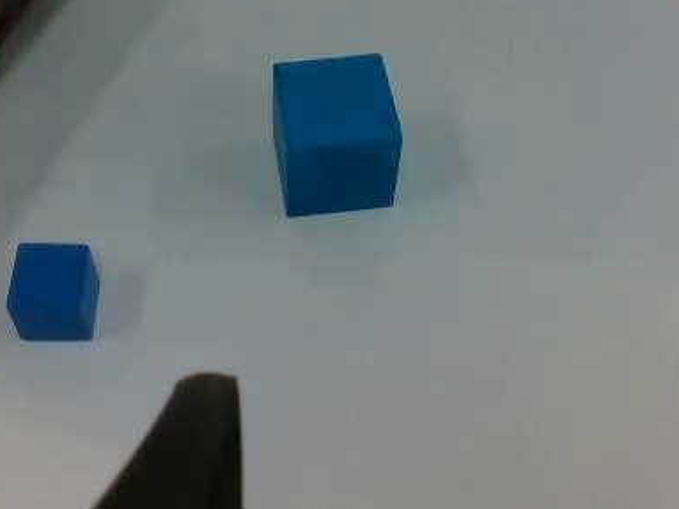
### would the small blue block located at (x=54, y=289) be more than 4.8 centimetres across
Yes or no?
no

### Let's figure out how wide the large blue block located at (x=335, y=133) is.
approx. 5.3 centimetres

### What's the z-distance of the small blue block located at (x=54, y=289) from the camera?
approx. 42.5 centimetres

